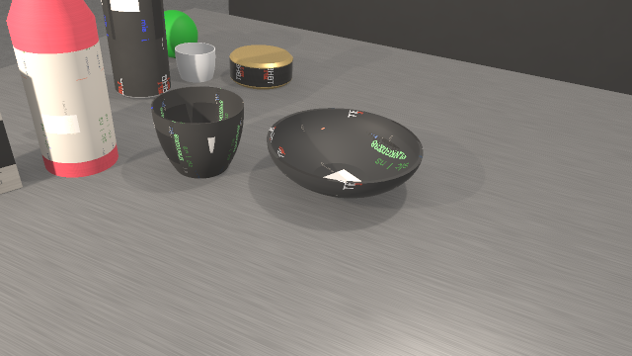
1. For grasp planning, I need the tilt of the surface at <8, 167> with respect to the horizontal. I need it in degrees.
roughly 90°
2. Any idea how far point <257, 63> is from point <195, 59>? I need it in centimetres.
roughly 8.0 centimeters
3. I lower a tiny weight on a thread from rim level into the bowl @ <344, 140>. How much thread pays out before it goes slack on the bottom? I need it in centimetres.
roughly 4.0 centimeters
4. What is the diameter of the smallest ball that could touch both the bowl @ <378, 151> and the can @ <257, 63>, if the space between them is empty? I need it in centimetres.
roughly 15.4 centimeters
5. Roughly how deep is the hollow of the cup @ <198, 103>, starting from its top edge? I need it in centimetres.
roughly 6.2 centimeters
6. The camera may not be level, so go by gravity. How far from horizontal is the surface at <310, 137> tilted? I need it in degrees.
roughly 40°
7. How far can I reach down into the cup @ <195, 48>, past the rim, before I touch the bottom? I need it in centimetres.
roughly 3.7 centimeters
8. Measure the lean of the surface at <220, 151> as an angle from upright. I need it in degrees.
roughly 13°
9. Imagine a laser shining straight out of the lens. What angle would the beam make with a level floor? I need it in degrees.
roughly 32°
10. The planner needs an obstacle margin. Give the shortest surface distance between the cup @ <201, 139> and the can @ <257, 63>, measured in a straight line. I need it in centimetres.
roughly 15.6 centimeters
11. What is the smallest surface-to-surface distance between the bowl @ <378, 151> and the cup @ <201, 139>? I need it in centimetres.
roughly 2.4 centimeters
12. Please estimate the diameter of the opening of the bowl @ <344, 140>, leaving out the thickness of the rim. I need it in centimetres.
roughly 13.6 centimeters
